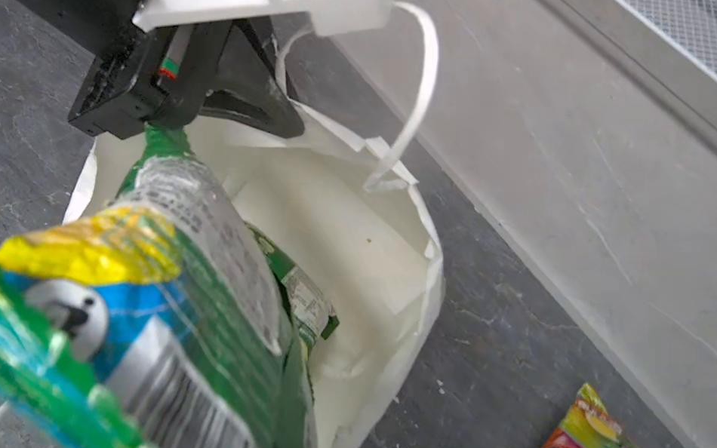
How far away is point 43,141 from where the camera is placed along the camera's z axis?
0.459 meters

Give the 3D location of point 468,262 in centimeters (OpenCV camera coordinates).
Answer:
(12.0, 3.8, 63.1)

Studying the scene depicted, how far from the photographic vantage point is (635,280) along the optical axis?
61.6 centimetres

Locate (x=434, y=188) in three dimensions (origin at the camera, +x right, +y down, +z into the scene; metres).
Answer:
(0.090, -0.045, 0.672)

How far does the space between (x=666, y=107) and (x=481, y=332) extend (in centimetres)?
27.0

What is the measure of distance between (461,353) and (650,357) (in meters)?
0.219

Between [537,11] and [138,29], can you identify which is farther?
[537,11]

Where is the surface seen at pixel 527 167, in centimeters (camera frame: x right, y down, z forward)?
(19.3, -6.6, 64.8)

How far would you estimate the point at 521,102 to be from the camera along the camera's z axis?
62.6 cm

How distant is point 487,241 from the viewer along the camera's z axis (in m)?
0.661

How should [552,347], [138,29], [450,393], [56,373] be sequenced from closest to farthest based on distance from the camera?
1. [56,373]
2. [138,29]
3. [450,393]
4. [552,347]

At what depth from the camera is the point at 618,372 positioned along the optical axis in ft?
2.122

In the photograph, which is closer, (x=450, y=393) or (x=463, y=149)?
(x=450, y=393)

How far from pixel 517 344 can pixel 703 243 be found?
7.66 inches

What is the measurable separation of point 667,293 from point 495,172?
0.205 meters

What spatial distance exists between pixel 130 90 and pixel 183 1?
1.36 inches

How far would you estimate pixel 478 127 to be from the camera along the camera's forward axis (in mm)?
671

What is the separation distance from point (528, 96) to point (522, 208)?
0.129 metres

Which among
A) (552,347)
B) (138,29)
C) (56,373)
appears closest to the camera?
(56,373)

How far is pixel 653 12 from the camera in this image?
434 millimetres

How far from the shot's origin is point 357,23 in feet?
0.511

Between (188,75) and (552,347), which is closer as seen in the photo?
(188,75)

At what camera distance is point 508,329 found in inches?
23.79
